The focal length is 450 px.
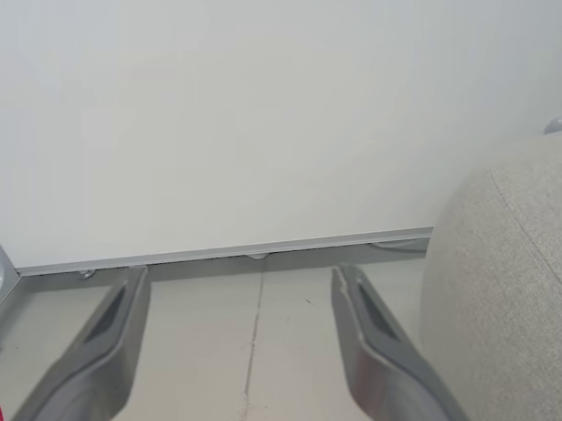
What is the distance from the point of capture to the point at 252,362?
0.664m

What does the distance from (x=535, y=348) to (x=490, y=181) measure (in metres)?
0.161

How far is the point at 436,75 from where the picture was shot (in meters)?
0.632

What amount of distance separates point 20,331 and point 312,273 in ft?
1.830

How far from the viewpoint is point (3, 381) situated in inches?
27.07

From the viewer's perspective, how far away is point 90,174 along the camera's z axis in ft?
2.329

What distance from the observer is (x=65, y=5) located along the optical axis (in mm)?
574

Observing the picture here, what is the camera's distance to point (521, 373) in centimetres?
26.2

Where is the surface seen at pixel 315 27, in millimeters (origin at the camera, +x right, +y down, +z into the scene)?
(42, -233, 599)

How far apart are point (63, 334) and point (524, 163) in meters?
0.746

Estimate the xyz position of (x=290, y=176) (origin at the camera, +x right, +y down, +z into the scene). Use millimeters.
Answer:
(12, -52, 714)

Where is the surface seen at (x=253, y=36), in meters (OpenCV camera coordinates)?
(-0.037, -0.227, 0.601)

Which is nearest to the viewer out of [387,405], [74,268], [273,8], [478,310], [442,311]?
[387,405]

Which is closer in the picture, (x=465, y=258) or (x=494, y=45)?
(x=465, y=258)

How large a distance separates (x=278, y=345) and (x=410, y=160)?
34.5cm

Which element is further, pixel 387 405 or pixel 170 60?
pixel 170 60

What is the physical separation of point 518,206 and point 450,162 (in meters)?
0.384

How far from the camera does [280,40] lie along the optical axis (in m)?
0.606

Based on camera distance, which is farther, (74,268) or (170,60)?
(74,268)

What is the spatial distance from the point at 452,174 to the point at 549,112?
0.145 meters

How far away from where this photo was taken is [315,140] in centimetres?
68.1

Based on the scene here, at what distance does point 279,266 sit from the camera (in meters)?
0.855

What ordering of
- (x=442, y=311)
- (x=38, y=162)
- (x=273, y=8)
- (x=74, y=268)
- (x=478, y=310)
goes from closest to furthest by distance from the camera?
(x=478, y=310)
(x=442, y=311)
(x=273, y=8)
(x=38, y=162)
(x=74, y=268)
